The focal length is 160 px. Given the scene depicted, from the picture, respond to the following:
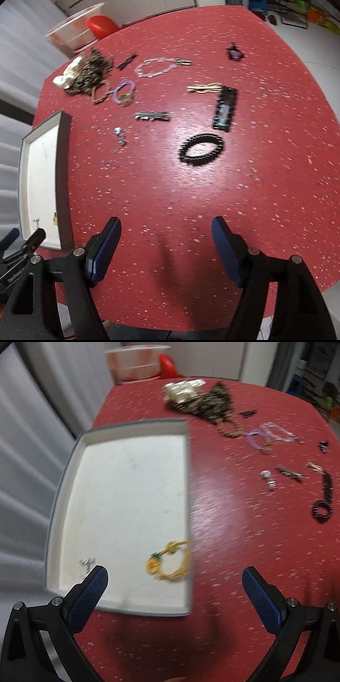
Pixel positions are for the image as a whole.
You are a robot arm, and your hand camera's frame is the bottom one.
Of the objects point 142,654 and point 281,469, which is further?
point 281,469

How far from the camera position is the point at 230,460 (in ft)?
0.814

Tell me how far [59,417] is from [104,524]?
0.564 meters

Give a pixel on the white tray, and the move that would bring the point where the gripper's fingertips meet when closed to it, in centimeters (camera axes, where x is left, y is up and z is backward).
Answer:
(59, 499), offset (17.8, 6.5, -8.5)

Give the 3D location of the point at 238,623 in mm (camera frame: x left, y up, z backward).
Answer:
(-91, -146, -162)

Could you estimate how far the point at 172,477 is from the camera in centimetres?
24.0

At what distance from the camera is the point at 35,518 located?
29.0cm

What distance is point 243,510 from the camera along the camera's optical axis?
8.51 inches

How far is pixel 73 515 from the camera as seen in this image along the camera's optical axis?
0.232 m

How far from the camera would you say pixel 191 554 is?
0.198 m

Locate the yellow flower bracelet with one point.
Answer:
(170, 561)

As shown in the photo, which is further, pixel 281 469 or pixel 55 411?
pixel 55 411

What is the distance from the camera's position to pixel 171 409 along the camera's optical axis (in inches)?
12.25

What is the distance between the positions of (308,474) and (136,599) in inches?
14.95

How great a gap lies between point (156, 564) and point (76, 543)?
0.426 feet

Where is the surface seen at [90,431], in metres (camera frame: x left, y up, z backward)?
(0.156, 0.161, -0.262)

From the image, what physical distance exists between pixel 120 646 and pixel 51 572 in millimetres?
148

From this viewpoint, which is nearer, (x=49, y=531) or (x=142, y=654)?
(x=142, y=654)

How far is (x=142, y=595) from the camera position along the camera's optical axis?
0.606 ft
